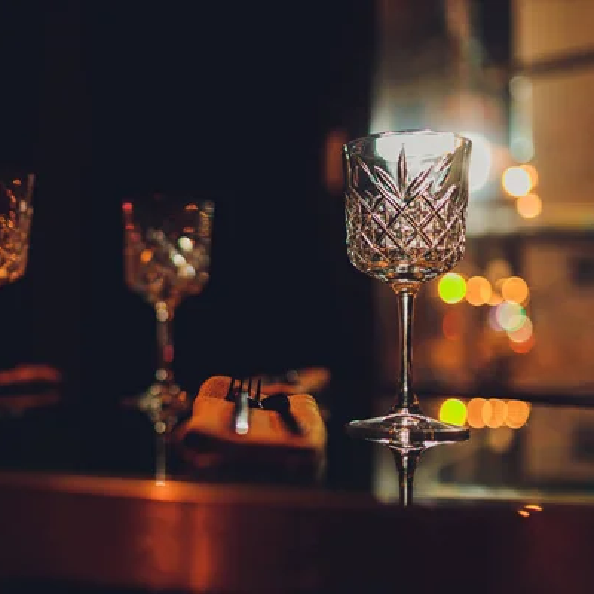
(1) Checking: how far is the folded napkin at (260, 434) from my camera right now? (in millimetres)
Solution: ~733 mm.
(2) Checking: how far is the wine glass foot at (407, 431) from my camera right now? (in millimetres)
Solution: ~845 mm.
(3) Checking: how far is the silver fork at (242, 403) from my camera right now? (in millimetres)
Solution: ~810 mm.
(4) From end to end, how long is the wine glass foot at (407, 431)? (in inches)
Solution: ~3 in.
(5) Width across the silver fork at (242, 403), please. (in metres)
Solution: ~0.02 m.
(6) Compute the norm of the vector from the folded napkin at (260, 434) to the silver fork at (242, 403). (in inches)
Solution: ~3 in.
